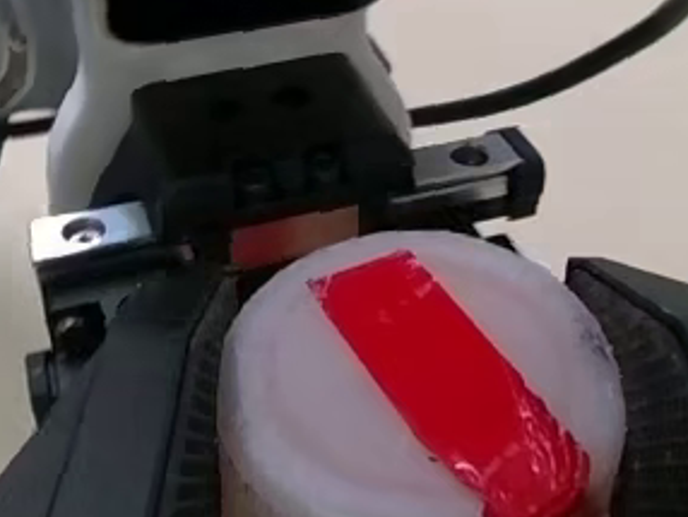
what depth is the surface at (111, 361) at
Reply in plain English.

Looking through the camera, the surface at (111, 361) is about 0.072 m away.

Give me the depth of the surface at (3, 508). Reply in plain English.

The z-distance from the camera to the surface at (3, 508) is 0.064 m.

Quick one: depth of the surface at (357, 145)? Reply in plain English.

Relative to the camera, the surface at (357, 145) sits at a depth of 0.144 m.

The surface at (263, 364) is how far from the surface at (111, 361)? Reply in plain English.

The Euclidean distance from the surface at (111, 361) to the surface at (263, 364) measures 0.019 m.

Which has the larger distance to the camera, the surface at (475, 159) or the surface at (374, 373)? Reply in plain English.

Between the surface at (475, 159) and the surface at (374, 373), the more distant from the lens is the surface at (475, 159).

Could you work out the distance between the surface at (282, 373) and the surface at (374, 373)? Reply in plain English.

distance from the surface at (282, 373) to the surface at (374, 373) is roughly 0.008 m

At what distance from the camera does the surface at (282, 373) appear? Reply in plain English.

The surface at (282, 373) is at a depth of 0.088 m.

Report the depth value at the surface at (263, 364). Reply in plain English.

In camera coordinates, the surface at (263, 364) has a depth of 0.088 m.

